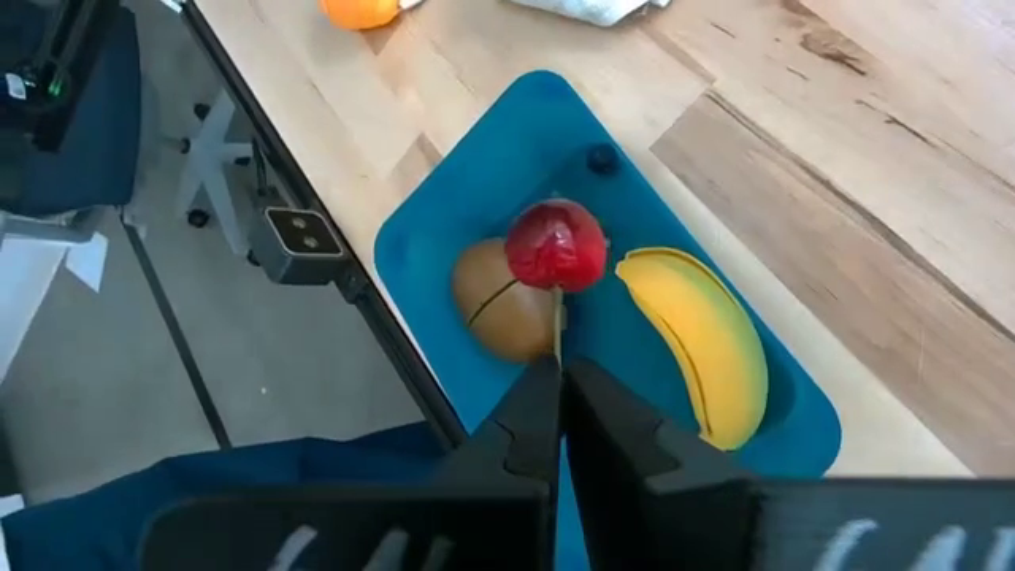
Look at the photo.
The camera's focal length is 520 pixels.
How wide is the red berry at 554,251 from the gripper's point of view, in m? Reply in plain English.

The real width of the red berry at 554,251 is roughly 0.024 metres.

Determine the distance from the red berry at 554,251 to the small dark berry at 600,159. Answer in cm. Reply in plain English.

Going straight from the red berry at 554,251 to the small dark berry at 600,159 covers 16.2 centimetres.

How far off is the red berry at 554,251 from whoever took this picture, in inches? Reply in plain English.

The red berry at 554,251 has a depth from the camera of 4.6 inches.

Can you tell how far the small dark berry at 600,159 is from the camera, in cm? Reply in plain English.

Measured from the camera, the small dark berry at 600,159 is 26.4 centimetres away.

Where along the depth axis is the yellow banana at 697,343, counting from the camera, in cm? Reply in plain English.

The yellow banana at 697,343 is at a depth of 21.4 centimetres.

